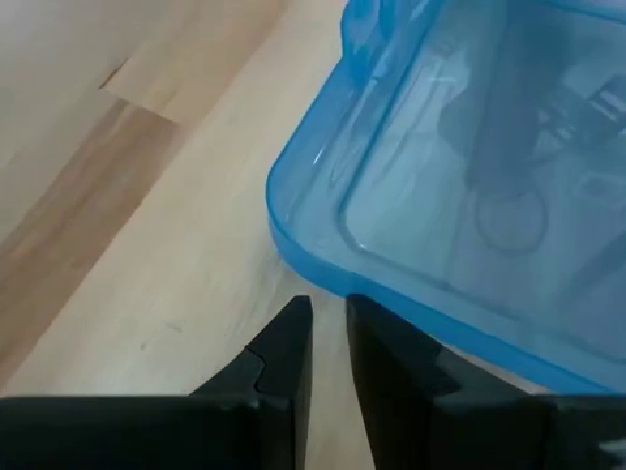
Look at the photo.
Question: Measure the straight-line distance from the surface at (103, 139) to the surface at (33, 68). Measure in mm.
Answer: Roughly 42 millimetres in a straight line.

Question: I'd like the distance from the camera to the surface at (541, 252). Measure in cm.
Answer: It's roughly 14.9 centimetres from the lens.

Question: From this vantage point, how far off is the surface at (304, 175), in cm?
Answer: The camera is 14.4 centimetres from the surface at (304, 175).

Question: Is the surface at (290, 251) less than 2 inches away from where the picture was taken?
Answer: no

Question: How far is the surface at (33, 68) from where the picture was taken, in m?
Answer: 0.147 metres from the camera.

